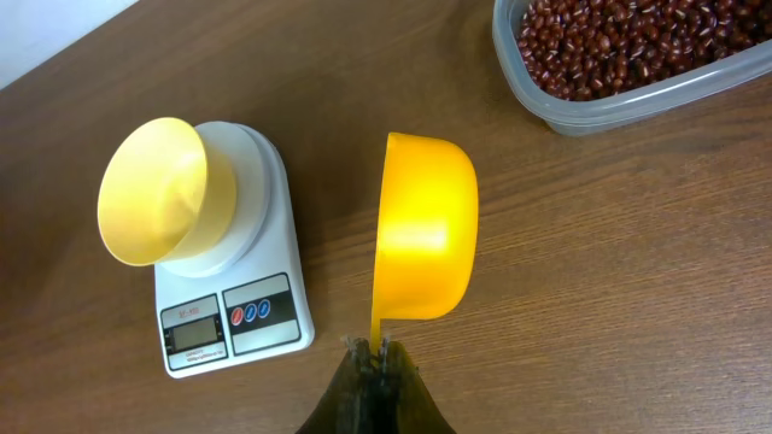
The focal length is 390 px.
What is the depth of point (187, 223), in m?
0.34
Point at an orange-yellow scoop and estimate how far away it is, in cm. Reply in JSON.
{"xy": [427, 215], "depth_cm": 9.3}
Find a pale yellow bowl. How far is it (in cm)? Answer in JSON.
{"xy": [167, 192], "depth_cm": 35.4}
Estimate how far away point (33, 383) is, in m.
0.43
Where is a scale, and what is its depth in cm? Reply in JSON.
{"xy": [232, 305], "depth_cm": 33.0}
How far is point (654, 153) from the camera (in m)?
0.26
